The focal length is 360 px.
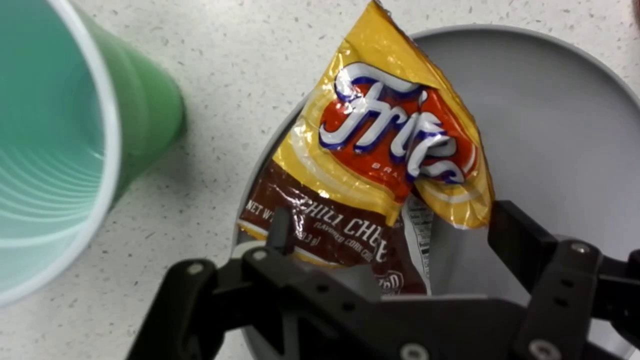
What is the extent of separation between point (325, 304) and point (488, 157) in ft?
0.550

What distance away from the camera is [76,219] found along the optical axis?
12.6 centimetres

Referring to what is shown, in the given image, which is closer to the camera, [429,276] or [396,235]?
[396,235]

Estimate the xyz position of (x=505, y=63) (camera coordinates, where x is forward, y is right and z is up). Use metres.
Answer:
(0.200, 0.100, 0.062)

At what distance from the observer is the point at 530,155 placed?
0.216m

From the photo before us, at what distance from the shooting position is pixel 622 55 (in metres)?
0.213

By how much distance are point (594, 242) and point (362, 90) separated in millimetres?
182

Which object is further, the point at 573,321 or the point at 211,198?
the point at 211,198

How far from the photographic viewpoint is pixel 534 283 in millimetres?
126

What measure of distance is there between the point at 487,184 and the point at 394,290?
68 millimetres

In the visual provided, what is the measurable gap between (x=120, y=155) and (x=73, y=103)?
135 mm

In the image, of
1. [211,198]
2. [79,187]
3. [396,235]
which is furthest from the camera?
[211,198]

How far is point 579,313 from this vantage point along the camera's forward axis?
78 mm

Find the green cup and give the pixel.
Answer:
(145, 100)

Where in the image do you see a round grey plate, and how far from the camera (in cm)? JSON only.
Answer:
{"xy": [555, 110], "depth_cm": 21.0}

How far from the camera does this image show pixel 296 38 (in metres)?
0.194

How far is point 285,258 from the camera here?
10.9 cm

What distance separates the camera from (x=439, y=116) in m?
0.149

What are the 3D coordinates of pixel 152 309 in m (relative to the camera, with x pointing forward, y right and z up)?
(0.089, -0.042, -0.033)
